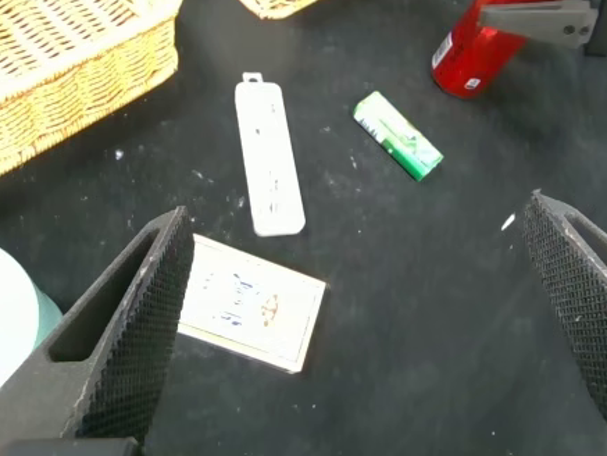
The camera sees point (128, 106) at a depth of 0.334 m.
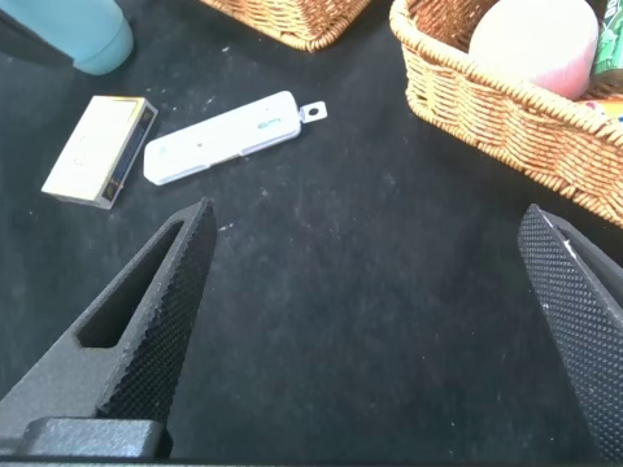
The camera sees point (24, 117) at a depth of 0.439 m.
